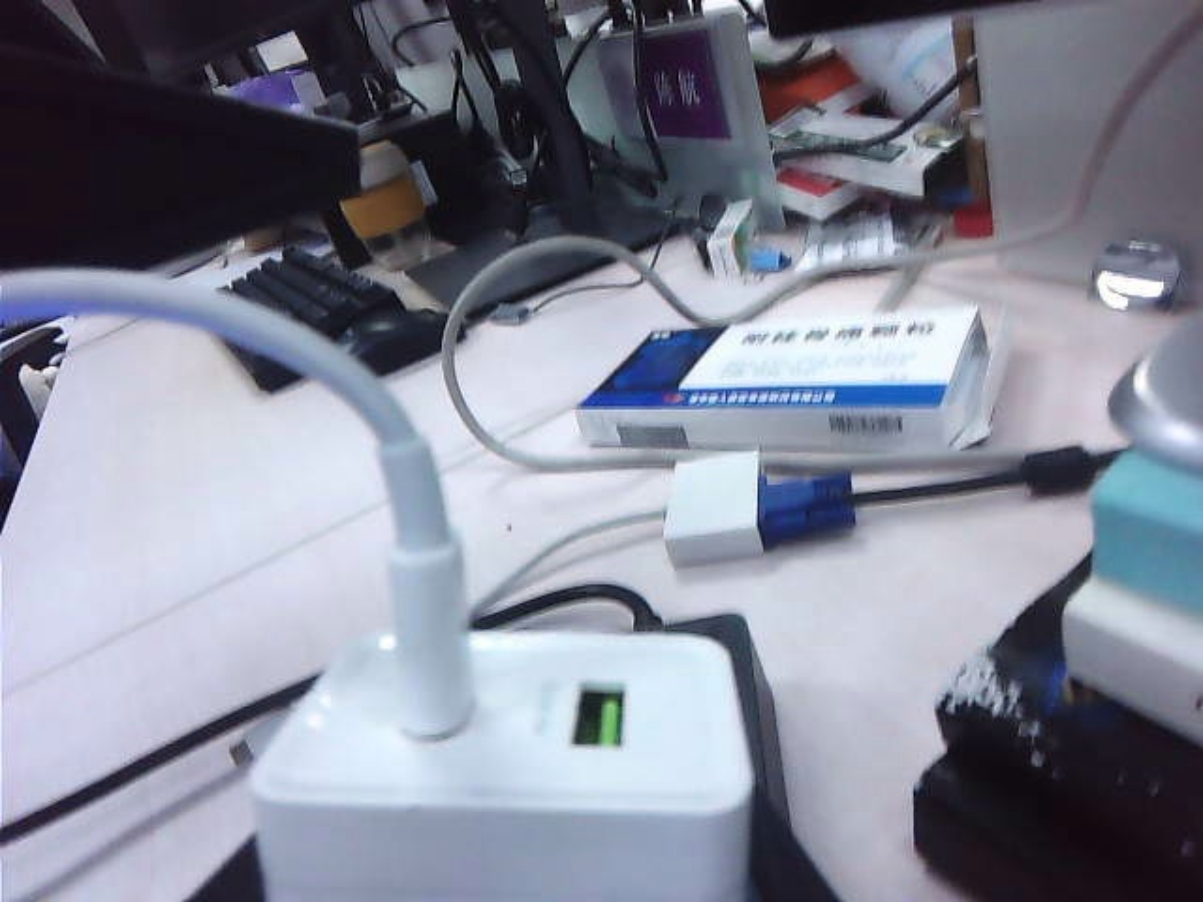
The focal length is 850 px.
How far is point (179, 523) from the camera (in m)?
0.541
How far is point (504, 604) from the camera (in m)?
0.367
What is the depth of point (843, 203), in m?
0.638
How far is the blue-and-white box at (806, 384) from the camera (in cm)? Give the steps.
Real size: about 20.4 cm
Endpoints: (588, 396), (997, 375)
Size in the image = sqrt((997 - 588)^2 + (396 - 375)^2) = 410 px
Distance from the camera = focal length * real size / size in the image = 850 * 20.4 / 410 = 42.3 cm
